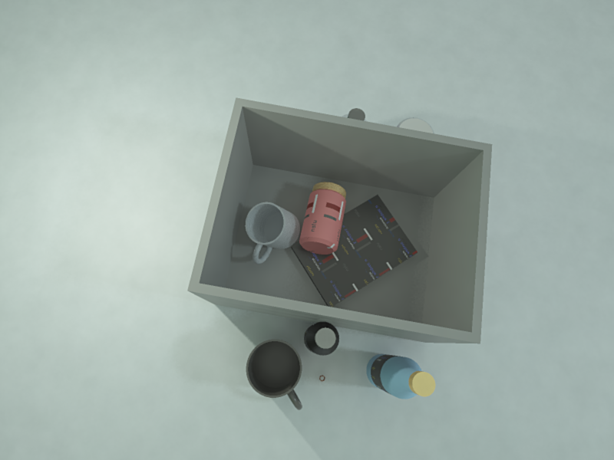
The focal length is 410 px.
Pick the nearer of the bottle seen at x=321, y=338 and the mug seen at x=269, y=227.

the bottle

how far away is pixel x=403, y=289 from the camera in this shot
Give it in centimetres.

78.6 centimeters

Taking the jar seen at x=323, y=218 as the reference, how far behind it is pixel x=165, y=136 in depth in centimetres?

11.6 centimeters

From where the camera stands, is pixel x=478, y=74 or pixel x=63, y=331 closer?

pixel x=63, y=331

How far from the bottle seen at x=321, y=338 is the mug seen at x=269, y=227 in centimetres?

26.3 centimeters

How far is pixel x=478, y=74 located from the jar seen at x=323, y=218 in centimetres?

52.2 centimeters

Distance of pixel x=272, y=413 from the lens in centimetres?

72.1 centimeters

